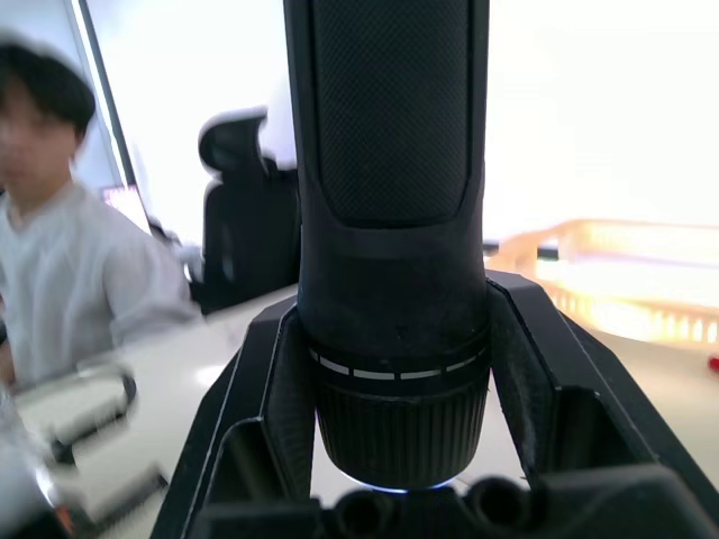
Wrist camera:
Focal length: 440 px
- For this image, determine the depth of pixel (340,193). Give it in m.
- 0.068 meters
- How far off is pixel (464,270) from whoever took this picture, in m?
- 0.074 meters
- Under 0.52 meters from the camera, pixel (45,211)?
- Nope
